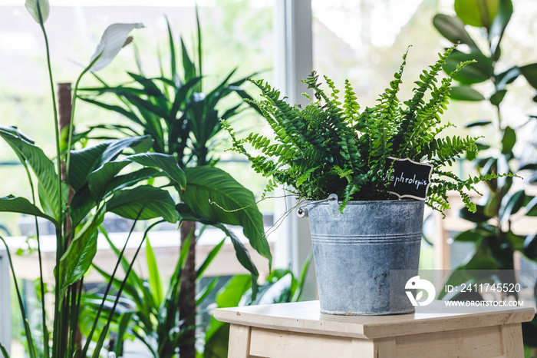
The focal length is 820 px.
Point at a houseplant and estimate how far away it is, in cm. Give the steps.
Pixel: (360, 180)
Edge pixels: (346, 81), (369, 312)
Apparent size = sqrt((369 - 346)**2 + (312 - 81)**2) = 232 px
True size ~ 36.3 cm
Depth = focal length * true size / apparent size = 820 * 36.3 / 232 = 128.3 cm
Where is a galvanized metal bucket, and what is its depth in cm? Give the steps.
Pixel: (365, 253)
Edge pixels: (354, 313), (374, 201)
Apparent size = sqrt((374 - 354)**2 + (313 - 201)**2) = 114 px
True size ~ 17.5 cm
Depth = focal length * true size / apparent size = 820 * 17.5 / 114 = 125.9 cm
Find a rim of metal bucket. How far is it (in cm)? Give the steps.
Pixel: (352, 203)
Edge pixels: (298, 206), (423, 201)
Apparent size = sqrt((423 - 298)**2 + (206 - 201)**2) = 125 px
True size ~ 19.5 cm
Depth = focal length * true size / apparent size = 820 * 19.5 / 125 = 127.9 cm
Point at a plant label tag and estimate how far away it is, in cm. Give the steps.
Pixel: (409, 177)
Edge pixels: (386, 165), (428, 188)
Apparent size = sqrt((428 - 386)**2 + (188 - 165)**2) = 48 px
True size ~ 7.5 cm
Depth = focal length * true size / apparent size = 820 * 7.5 / 48 = 128.1 cm
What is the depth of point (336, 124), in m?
1.291
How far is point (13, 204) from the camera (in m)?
1.469
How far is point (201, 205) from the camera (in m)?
1.653
